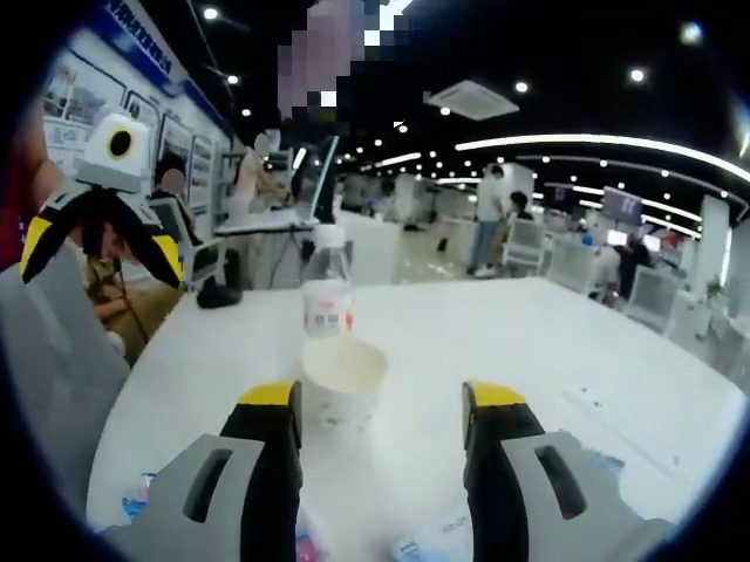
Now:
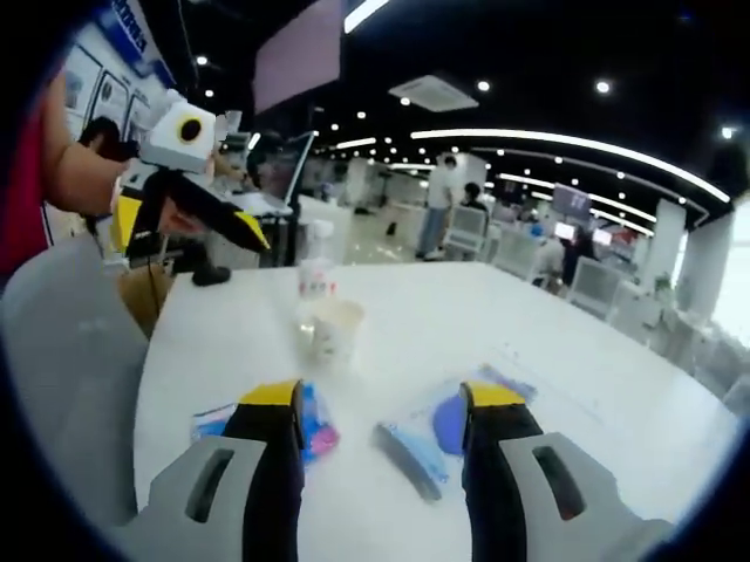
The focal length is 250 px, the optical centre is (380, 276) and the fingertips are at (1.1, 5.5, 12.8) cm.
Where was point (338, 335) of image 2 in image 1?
[343, 400]
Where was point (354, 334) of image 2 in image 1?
[376, 388]
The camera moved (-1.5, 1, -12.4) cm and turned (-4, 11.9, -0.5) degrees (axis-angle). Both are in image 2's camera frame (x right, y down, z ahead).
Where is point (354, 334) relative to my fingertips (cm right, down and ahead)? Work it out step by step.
Match in image 1: (376, 388)
Lens distortion: too large to triangulate
Depth ≈ 30.5 cm
Right of the camera = (x - centre x) × depth / focal length = (354 - 380) × 30.5 / 250 = -3.2 cm
Down from the camera = (y - centre y) × depth / focal length = (334 - 276) × 30.5 / 250 = 7.1 cm
From the fingertips = (right, down, depth) - fingertips = (-3.2, 7.1, 30.5) - (1.1, 5.5, 12.8) = (-4.3, 1.6, 17.7) cm
Is that point where the fingertips would close? no
